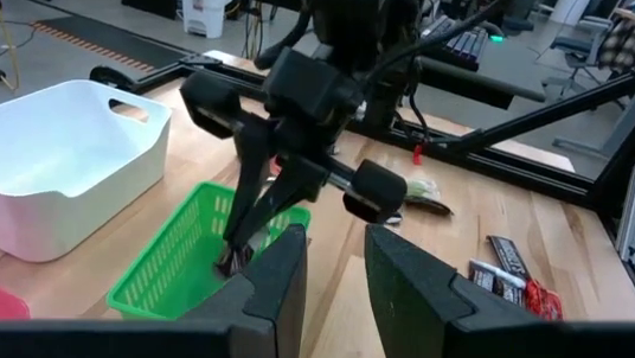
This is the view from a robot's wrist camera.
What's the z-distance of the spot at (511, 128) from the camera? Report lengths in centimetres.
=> 57.8 cm
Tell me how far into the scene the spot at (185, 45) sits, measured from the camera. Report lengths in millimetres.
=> 3400 mm
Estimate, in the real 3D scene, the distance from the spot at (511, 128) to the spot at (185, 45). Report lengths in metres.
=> 3.385 m
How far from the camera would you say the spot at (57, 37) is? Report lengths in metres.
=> 3.005 m
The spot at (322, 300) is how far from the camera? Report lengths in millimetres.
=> 352 mm
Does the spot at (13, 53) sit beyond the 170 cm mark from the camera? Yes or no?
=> Yes
